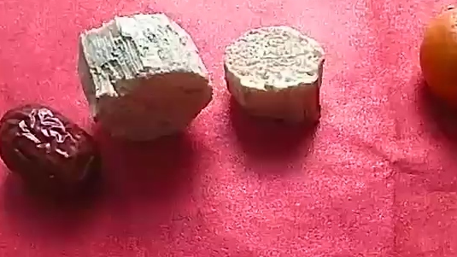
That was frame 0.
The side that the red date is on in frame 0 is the left.
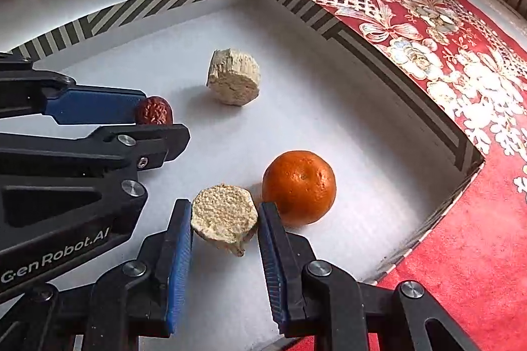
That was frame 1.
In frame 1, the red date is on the left.
